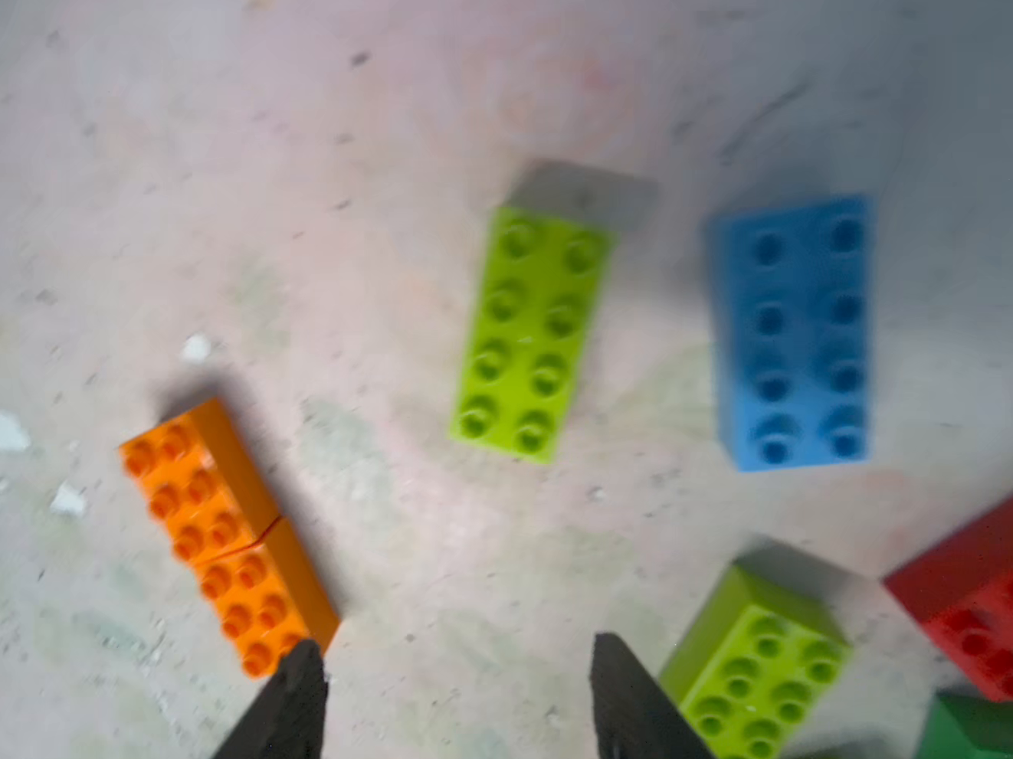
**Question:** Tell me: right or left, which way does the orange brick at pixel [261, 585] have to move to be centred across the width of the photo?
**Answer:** Right

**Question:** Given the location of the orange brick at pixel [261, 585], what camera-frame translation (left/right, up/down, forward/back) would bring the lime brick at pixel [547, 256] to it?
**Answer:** Left: 92 millimeters, down: 100 millimeters, forward: 48 millimeters

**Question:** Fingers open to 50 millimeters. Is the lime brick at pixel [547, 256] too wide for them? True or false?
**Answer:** False

